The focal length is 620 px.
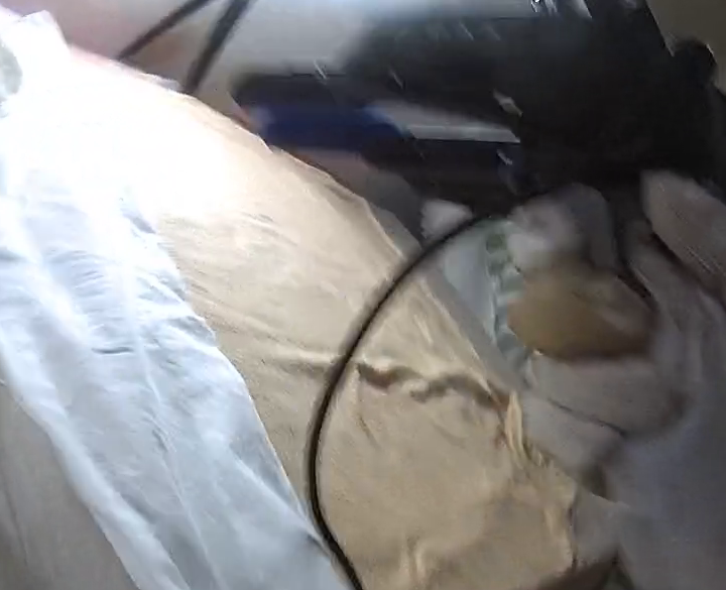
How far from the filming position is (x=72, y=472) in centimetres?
12.1

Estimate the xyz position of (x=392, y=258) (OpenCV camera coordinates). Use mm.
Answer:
(33, -40, 680)

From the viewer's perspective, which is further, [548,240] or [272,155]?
[272,155]

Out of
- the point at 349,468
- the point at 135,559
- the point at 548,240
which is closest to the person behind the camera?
the point at 135,559

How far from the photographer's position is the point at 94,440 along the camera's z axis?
13.6 cm

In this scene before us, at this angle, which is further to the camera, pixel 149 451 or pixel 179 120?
pixel 179 120

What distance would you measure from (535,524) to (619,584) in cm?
37.7

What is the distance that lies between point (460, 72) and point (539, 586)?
0.327 metres

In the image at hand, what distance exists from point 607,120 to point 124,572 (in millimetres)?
175

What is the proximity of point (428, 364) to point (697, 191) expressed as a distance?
0.331 metres

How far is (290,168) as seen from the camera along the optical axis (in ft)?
2.186

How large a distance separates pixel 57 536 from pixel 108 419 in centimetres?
4.0

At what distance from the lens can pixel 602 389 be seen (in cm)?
17.9

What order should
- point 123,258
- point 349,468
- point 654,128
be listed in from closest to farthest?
point 654,128 → point 123,258 → point 349,468

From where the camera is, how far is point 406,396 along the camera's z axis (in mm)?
401

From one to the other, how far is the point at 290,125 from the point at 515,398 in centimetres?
40.9

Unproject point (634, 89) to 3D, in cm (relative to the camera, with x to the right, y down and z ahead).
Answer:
(8.1, -6.4, 16.3)

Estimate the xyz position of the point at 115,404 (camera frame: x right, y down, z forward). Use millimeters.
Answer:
(-66, 28, 153)

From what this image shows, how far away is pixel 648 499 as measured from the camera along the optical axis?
173mm

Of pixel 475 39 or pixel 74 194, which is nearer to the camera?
pixel 475 39

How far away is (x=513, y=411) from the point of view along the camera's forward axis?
55.6cm

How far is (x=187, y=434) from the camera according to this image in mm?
167

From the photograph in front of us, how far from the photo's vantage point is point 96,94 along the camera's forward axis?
17.36 inches
